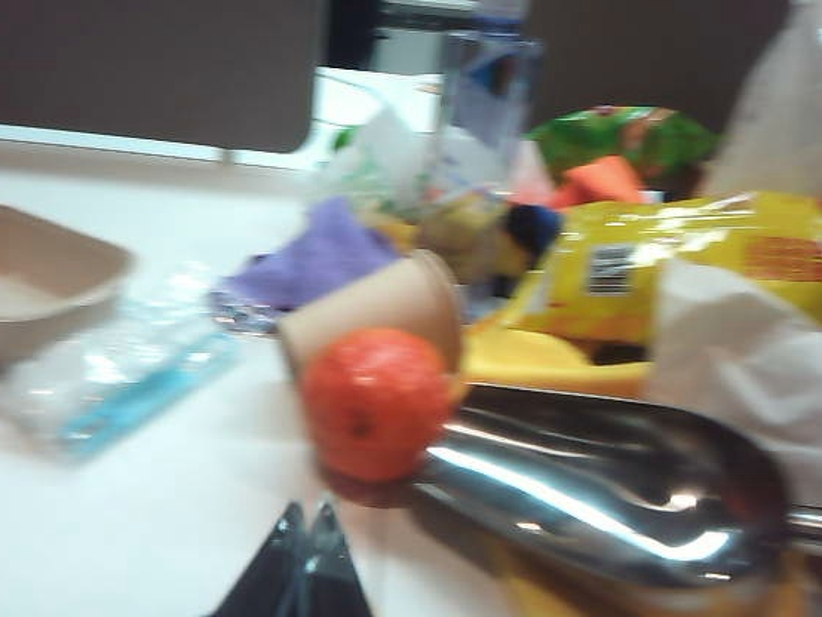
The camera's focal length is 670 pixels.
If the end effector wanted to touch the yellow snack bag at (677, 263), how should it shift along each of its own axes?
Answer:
It's 178 mm to the right, 108 mm down and 275 mm forward.
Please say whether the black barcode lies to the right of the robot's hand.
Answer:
yes
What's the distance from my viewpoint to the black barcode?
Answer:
Roughly 414 mm from the viewpoint.
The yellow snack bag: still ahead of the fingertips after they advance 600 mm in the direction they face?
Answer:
no
